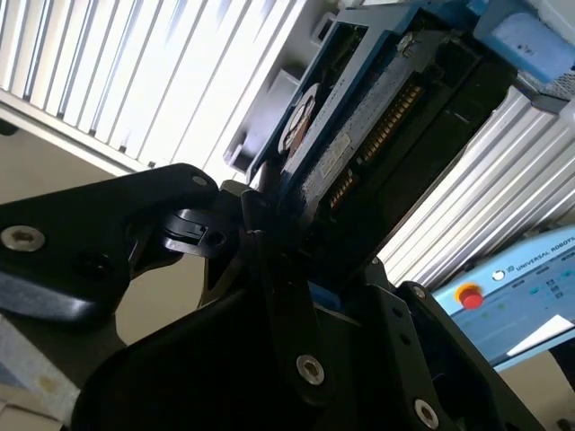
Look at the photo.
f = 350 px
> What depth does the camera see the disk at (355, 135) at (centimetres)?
10.3 centimetres
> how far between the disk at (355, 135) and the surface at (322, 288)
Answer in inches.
1.9 inches
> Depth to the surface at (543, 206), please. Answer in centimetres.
48.6 centimetres
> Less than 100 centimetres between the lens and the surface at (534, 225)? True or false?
true
